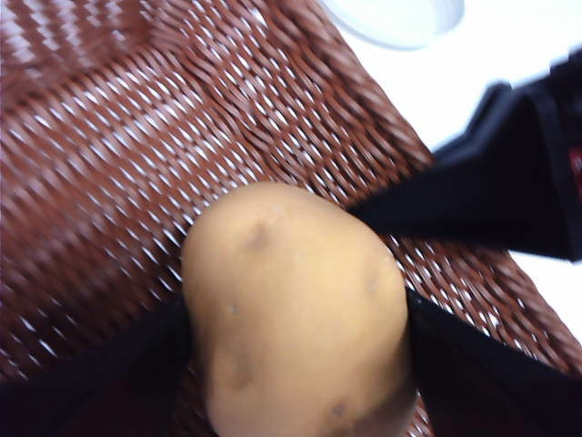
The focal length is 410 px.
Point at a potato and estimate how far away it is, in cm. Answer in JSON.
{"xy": [294, 289], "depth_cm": 10.1}
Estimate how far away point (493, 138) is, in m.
0.158
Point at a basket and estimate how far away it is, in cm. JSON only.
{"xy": [144, 106], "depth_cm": 19.9}
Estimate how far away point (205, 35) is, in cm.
20.7
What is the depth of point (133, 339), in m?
0.096
